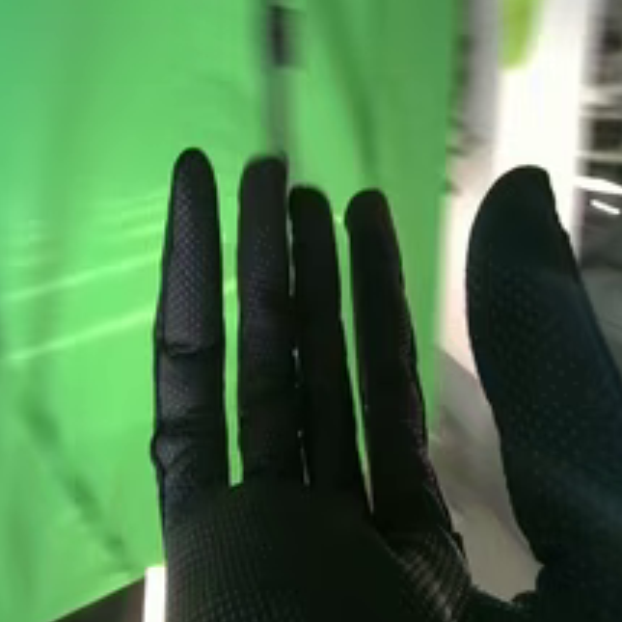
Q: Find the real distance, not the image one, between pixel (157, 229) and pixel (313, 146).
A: About 55.5 cm, straight-line.
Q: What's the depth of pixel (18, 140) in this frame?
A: It's about 87.9 cm away.
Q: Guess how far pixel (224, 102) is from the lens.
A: Close to 107.5 cm.
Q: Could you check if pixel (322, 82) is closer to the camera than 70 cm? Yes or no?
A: no
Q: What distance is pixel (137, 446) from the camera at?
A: Roughly 114.5 cm from the viewpoint.
